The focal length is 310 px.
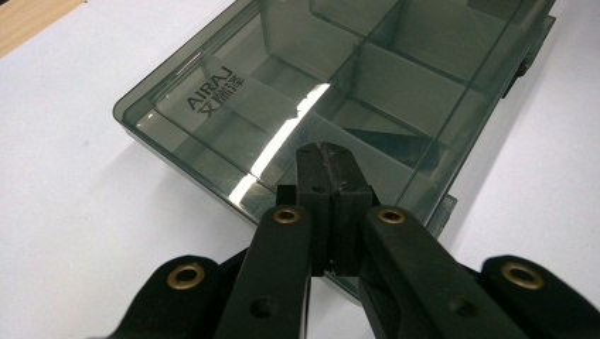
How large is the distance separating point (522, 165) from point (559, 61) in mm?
86

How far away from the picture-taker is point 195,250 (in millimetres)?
150

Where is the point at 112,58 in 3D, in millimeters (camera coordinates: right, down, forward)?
(-129, -77, 210)

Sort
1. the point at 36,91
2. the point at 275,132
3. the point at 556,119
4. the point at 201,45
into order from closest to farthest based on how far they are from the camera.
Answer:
the point at 275,132 < the point at 201,45 < the point at 556,119 < the point at 36,91

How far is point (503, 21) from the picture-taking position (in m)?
0.148

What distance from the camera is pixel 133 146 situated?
0.584 ft

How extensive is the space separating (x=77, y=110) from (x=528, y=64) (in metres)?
0.262

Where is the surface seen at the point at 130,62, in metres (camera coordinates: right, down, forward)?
(-0.115, -0.073, 0.207)

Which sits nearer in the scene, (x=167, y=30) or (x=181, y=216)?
(x=181, y=216)

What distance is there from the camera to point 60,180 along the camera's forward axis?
17.0cm

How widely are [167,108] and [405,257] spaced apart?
0.384 ft

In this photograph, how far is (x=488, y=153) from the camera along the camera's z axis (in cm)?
16.7

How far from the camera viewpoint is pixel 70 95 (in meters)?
0.197

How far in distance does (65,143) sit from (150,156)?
5.5cm

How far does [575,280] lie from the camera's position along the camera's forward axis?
137 millimetres

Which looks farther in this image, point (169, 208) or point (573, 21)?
point (573, 21)

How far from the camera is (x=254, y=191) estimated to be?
11.2 cm

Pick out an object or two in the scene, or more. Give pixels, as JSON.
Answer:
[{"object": "lid", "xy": [283, 85]}]
